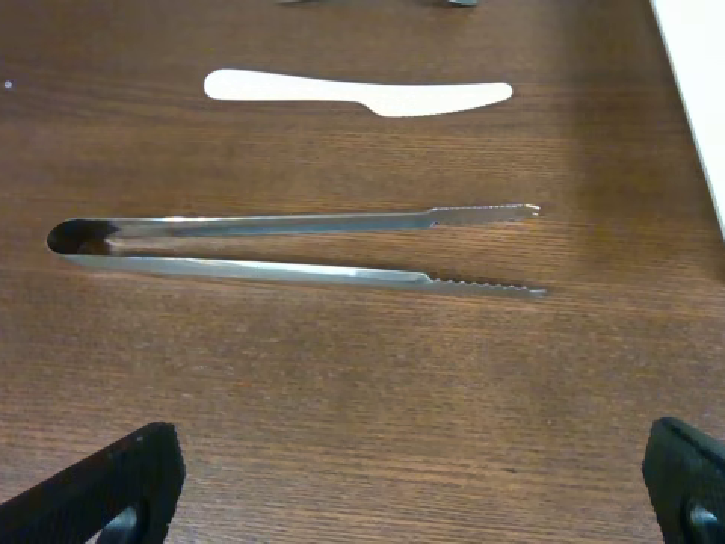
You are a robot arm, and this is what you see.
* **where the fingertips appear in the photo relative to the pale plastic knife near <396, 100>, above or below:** Below
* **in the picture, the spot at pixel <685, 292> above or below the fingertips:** Above
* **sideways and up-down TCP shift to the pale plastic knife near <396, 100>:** Left 1.1cm, then up 3.9cm
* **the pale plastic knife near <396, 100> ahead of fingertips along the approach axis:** 21.0cm
